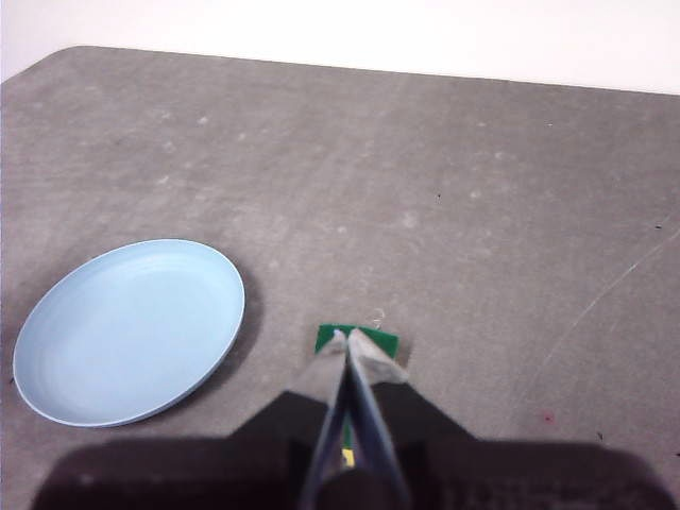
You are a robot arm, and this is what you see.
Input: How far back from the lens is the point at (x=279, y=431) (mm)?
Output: 80 millimetres
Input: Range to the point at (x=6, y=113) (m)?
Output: 0.778 metres
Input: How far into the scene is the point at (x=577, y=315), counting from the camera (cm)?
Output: 43.5 centimetres
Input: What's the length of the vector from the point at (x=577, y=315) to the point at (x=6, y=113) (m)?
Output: 0.882 metres
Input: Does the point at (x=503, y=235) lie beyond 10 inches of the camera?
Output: yes
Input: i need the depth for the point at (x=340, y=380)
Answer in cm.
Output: 10.4 centimetres
